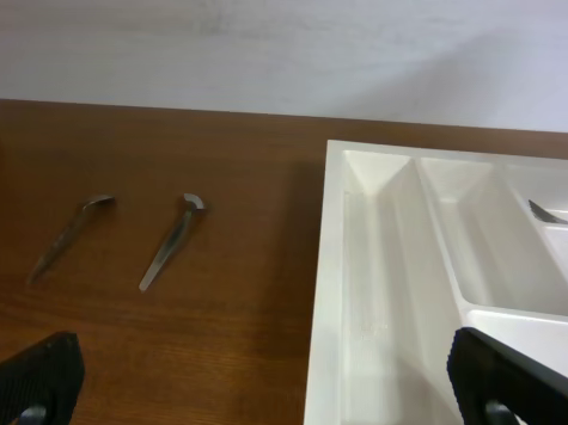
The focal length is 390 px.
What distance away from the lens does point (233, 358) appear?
0.876ft

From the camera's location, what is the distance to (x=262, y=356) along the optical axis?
0.270 metres

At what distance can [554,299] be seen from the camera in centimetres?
27.6

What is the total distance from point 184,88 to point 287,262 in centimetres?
37.8

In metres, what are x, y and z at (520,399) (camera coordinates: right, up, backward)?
(0.043, -0.034, -0.071)

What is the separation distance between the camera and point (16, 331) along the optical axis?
27.7 centimetres

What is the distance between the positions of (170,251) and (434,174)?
0.279 metres

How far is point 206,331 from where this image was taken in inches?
11.18

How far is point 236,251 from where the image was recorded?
35.6cm

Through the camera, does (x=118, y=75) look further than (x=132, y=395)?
Yes

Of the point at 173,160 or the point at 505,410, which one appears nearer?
the point at 505,410

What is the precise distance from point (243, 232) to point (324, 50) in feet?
1.042

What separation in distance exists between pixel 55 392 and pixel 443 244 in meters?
0.273

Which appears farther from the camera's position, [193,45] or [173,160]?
[193,45]

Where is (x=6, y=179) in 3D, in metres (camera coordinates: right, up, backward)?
(-0.325, 0.039, -0.439)

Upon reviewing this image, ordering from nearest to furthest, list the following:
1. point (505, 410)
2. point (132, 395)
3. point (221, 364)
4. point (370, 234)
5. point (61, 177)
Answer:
point (505, 410) → point (132, 395) → point (221, 364) → point (370, 234) → point (61, 177)

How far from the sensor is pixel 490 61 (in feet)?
1.783

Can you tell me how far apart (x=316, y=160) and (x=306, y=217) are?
123 mm

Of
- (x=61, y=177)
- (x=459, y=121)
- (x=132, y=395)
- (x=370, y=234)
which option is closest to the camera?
(x=132, y=395)

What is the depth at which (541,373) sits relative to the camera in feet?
0.231

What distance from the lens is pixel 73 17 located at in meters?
0.551

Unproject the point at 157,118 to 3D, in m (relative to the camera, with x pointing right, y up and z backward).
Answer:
(-0.194, 0.143, -0.586)

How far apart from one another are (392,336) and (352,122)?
0.379 meters
